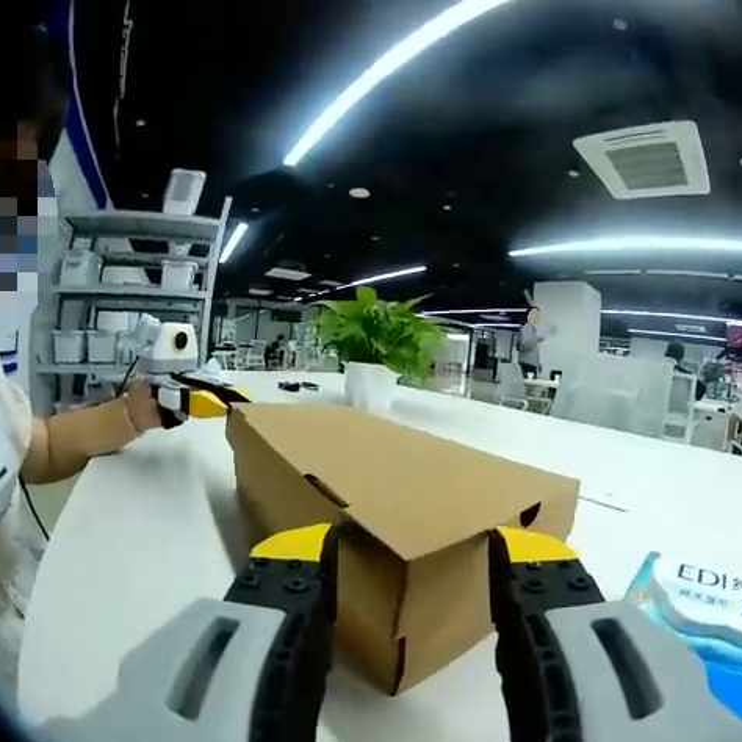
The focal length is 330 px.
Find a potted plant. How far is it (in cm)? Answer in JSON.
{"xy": [379, 337], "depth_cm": 84.4}
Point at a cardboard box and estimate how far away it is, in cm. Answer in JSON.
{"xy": [417, 500], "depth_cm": 14.5}
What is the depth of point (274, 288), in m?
5.261
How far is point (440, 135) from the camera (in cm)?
204.8
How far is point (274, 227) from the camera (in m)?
3.983
